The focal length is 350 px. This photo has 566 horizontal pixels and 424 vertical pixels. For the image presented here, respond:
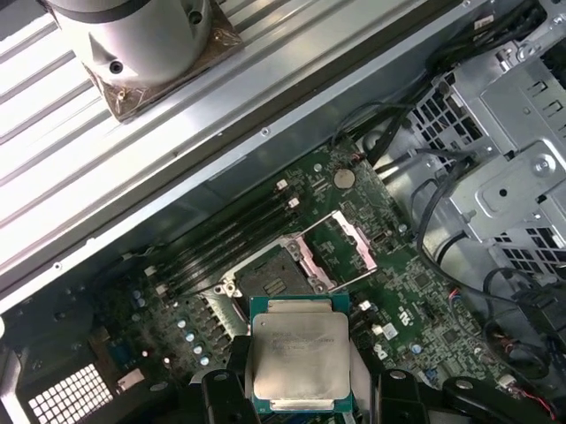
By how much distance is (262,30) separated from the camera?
37.9 cm

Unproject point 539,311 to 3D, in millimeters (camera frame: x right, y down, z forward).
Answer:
(194, 72, 260)

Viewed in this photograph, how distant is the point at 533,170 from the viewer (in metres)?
0.259

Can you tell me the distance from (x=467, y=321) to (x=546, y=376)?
8.0 cm

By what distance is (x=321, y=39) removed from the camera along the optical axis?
376 mm

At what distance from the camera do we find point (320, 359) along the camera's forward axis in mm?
154

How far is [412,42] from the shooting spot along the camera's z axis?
0.652 feet

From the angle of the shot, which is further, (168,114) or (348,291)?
(168,114)

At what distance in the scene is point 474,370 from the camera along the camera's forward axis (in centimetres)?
32.7

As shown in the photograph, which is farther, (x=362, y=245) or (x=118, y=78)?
(x=118, y=78)

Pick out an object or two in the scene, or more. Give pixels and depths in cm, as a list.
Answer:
- cpu (301,357): 15.4 cm

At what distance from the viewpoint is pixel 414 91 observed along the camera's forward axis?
0.339 metres

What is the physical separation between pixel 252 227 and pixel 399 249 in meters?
0.143

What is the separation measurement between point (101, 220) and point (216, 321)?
17.4 centimetres

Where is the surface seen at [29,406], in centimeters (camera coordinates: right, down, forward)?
(-16.2, 12.3, 22.4)

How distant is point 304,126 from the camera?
25.9 centimetres

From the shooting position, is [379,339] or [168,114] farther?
[168,114]

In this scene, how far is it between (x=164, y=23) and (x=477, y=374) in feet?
1.416
